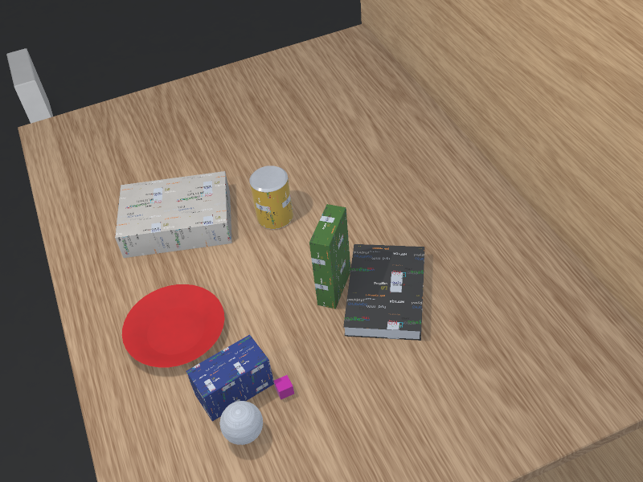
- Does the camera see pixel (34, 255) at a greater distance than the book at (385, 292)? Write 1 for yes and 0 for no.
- 1
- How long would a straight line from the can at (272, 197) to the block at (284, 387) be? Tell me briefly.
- Close to 0.39m.
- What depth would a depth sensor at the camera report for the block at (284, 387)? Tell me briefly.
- That's 1.21m.
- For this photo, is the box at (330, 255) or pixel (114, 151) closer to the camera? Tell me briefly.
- Going with the box at (330, 255).
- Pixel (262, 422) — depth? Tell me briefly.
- 1.16m from the camera.
